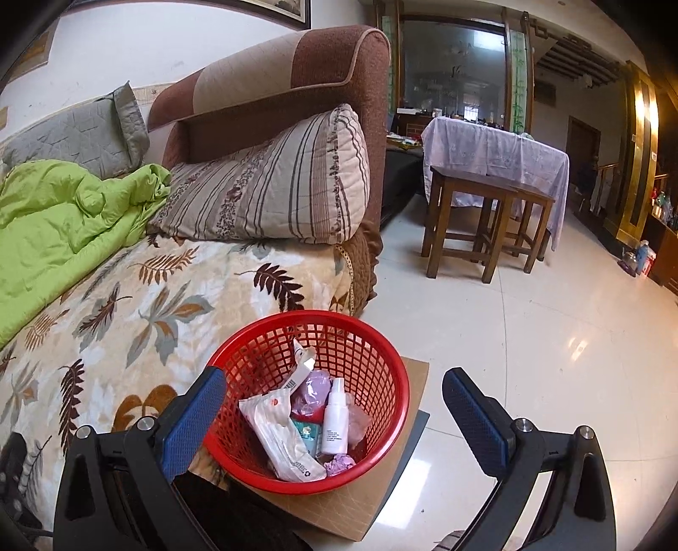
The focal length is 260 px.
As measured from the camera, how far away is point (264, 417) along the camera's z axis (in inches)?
10.11

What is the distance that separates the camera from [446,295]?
1062 millimetres

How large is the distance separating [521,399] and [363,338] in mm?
720

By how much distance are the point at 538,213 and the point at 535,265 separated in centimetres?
33.4

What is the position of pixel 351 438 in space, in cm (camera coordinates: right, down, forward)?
(2.1, 17.4, 27.9)

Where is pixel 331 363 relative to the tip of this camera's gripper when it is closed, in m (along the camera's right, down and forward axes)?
(-0.005, 0.054, 0.202)

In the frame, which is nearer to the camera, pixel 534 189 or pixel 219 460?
pixel 219 460

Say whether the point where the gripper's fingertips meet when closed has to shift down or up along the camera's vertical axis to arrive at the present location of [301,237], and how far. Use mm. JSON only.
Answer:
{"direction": "up", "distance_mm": 139}

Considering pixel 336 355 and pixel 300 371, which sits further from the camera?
pixel 336 355

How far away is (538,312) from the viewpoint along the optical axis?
0.943 m

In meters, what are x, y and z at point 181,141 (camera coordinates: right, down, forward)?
(-0.578, -0.573, 0.735)

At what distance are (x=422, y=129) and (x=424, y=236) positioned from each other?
6.126 ft

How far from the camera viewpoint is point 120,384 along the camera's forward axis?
0.224 metres

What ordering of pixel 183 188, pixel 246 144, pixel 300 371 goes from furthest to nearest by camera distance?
pixel 246 144 → pixel 183 188 → pixel 300 371

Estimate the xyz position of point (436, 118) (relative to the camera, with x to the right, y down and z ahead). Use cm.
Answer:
(61.1, -104.9, 122.3)

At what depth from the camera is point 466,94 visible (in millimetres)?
2268

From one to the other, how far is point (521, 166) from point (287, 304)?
1607mm

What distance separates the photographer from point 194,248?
0.516 meters

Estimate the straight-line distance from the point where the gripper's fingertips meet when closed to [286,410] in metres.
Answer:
0.170

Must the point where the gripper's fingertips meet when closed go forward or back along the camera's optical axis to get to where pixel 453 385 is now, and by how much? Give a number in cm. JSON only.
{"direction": "back", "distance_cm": 3.5}

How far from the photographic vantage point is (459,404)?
88mm

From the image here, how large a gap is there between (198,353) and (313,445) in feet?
0.580

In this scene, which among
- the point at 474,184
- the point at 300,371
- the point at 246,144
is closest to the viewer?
the point at 300,371

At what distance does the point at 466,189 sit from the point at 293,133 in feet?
2.428

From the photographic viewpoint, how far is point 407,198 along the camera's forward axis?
5.979ft

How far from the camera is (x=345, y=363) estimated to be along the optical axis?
32.4cm

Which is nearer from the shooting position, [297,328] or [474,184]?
[297,328]
